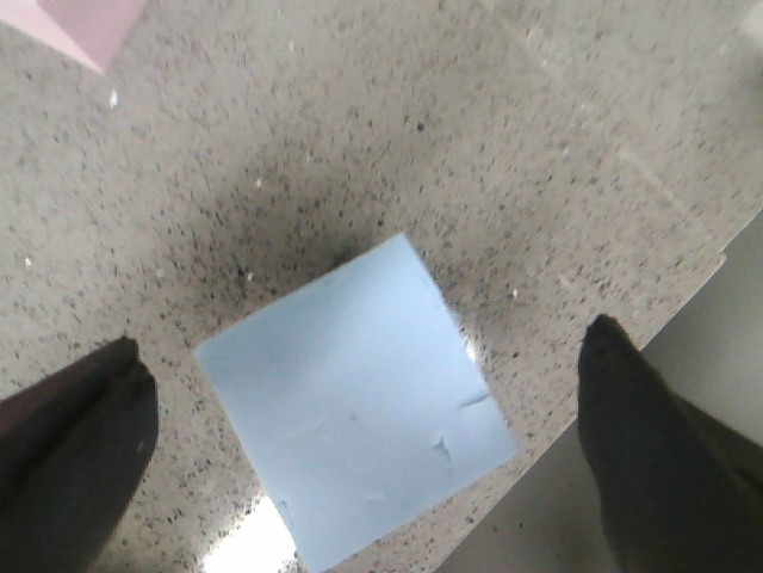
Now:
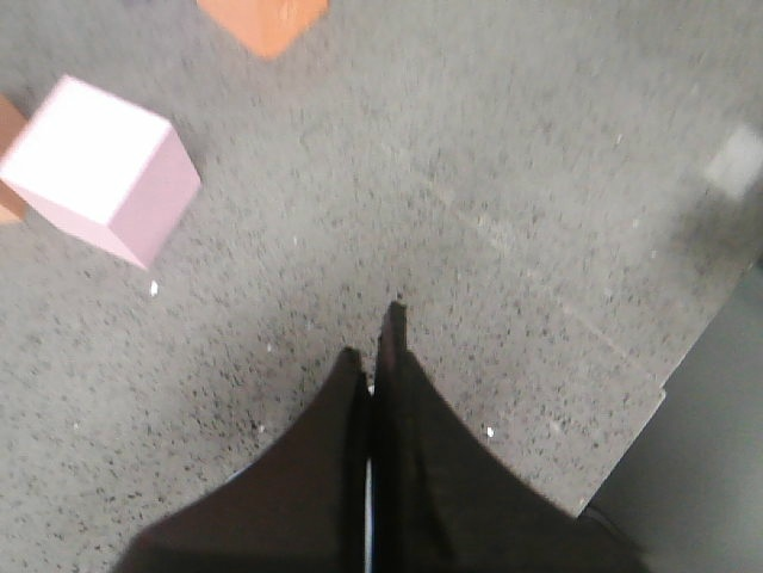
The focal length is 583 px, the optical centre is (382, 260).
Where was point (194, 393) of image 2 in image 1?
[169, 231]
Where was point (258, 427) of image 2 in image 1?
[245, 274]
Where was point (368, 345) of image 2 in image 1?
[379, 186]
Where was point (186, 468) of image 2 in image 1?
[162, 315]
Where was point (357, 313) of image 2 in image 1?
[366, 145]
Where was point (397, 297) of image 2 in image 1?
[417, 129]
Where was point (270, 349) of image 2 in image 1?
[259, 184]
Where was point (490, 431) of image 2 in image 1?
[516, 292]
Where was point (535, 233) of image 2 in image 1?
[597, 54]
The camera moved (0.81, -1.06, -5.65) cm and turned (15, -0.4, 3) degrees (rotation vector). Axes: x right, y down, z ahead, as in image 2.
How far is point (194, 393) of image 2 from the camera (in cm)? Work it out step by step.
Match in image 1: (169, 231)
Lens distortion: small
Corrected for the turn = (169, 231) rotated by (-15, 0.4, -3) degrees = (171, 397)
Shift in x = 171 - 194 = -23 px
Pixels from centre = 171 - 382 = -211 px
Depth = (focal length * move right - pixels from centre * move ahead) / shift = (583 * 0.81 - (-211) * (-5.65)) / (-23) = (472.23 - 1192.15) / (-23) = -719.92 / (-23) = 31.3 cm
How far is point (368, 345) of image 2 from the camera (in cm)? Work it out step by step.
Match in image 1: (379, 186)
Lens distortion: small
Corrected for the turn = (379, 186) rotated by (-15, 0.4, -3) degrees = (383, 340)
Shift in x = 383 - 368 = 15 px
Pixels from centre = 383 - 382 = 1 px
Depth = (focal length * move right - pixels from centre * move ahead) / shift = (583 * 0.81 - 1 * (-5.65)) / 15 = (472.23 - (-5.65)) / 15 = 477.88 / 15 = 31.9 cm
